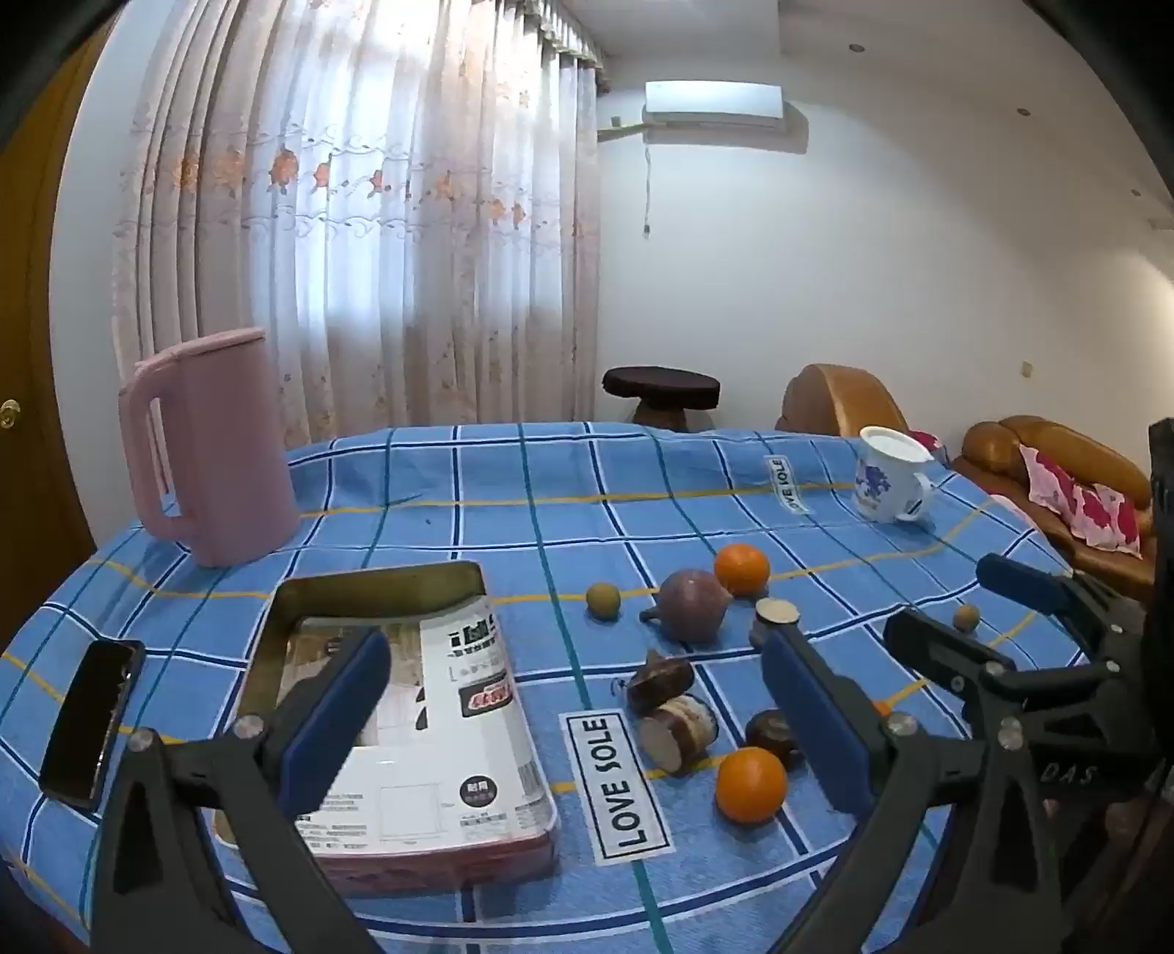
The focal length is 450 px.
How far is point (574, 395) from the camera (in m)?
2.47
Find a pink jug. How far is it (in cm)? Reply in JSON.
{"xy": [213, 385], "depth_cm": 28.6}
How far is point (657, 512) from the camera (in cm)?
46.5
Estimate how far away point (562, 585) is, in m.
0.35
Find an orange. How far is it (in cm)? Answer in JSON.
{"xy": [752, 776], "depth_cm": 16.7}
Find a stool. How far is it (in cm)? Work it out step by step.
Location: (666, 392)
Edges: (603, 386), (714, 407)
Span in pixels = sqrt((714 - 603)^2 + (407 - 386)^2) = 113 px
Actual span ≈ 56.8 cm
Depth = focal length * actual span / span in pixels = 450 * 56.8 / 113 = 226.2 cm
